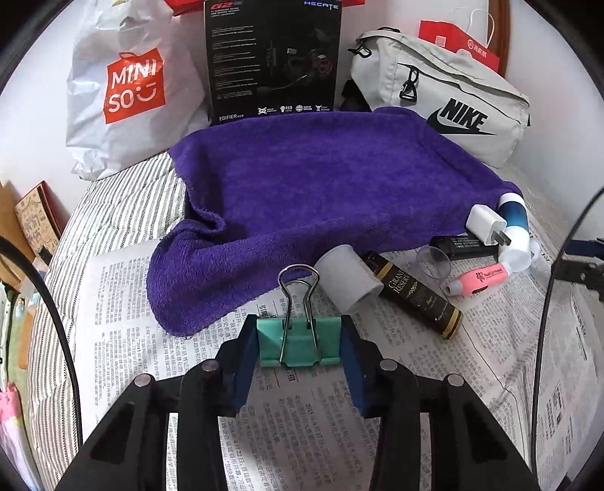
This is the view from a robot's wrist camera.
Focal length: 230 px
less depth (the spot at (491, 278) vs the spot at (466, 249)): the spot at (491, 278)
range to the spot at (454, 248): 6 inches
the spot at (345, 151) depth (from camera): 10 inches
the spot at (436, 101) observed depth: 10 inches
